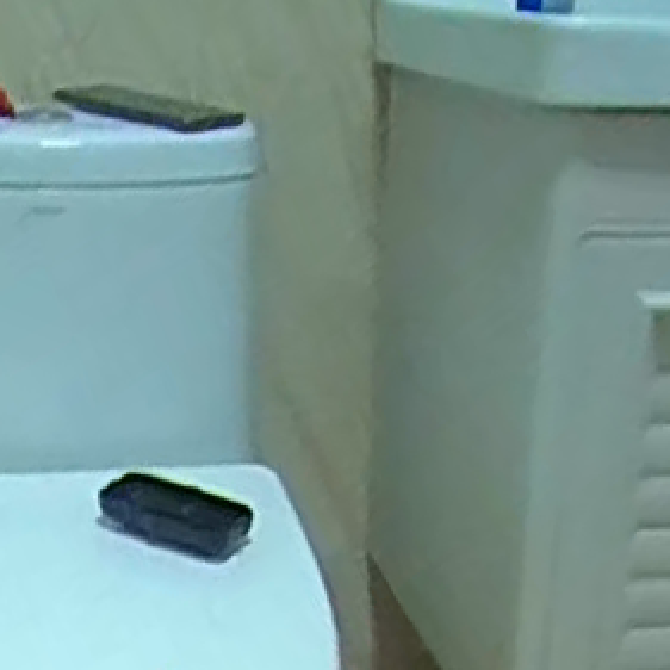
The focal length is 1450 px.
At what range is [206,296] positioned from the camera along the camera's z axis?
1.15 meters

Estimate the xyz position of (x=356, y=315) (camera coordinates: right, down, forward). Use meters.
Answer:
(0.020, -0.018, 1.360)

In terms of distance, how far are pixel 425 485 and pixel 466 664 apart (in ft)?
0.56

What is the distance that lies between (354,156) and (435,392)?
0.26 meters

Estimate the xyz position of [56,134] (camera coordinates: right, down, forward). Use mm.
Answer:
(-214, -153, 1117)

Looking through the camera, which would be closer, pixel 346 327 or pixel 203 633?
pixel 203 633

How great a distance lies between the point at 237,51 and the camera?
4.238 ft

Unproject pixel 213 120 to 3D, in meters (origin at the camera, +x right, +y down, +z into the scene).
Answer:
(-0.095, -0.167, 1.139)

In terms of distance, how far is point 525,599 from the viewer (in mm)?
1038

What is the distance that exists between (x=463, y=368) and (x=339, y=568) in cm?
38.1

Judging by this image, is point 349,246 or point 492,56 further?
point 349,246

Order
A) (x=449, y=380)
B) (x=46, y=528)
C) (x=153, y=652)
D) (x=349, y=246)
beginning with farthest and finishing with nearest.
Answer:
1. (x=349, y=246)
2. (x=449, y=380)
3. (x=46, y=528)
4. (x=153, y=652)

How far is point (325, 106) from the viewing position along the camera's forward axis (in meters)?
1.32

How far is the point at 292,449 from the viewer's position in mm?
1437

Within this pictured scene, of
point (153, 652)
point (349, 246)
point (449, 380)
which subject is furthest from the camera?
point (349, 246)

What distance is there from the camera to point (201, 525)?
3.338ft

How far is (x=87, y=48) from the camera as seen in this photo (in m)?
1.29

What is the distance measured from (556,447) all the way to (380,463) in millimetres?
414

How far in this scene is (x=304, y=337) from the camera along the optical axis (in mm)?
1390

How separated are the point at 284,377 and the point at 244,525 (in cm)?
41.0

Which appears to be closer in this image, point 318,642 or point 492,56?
point 318,642

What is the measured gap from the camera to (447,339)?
3.884ft

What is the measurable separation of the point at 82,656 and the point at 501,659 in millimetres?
327
